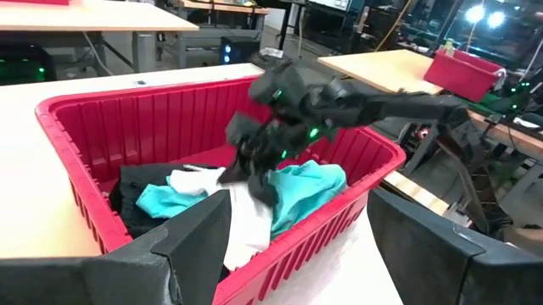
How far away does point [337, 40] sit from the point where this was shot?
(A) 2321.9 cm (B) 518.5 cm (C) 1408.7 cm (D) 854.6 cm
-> B
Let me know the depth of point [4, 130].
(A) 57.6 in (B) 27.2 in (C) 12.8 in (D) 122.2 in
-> B
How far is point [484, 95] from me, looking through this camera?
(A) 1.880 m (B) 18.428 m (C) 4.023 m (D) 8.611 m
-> A
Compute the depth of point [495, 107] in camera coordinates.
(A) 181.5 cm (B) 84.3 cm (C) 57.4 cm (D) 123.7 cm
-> A
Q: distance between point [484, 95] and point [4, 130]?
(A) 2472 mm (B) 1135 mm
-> A
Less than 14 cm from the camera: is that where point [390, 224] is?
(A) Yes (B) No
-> A
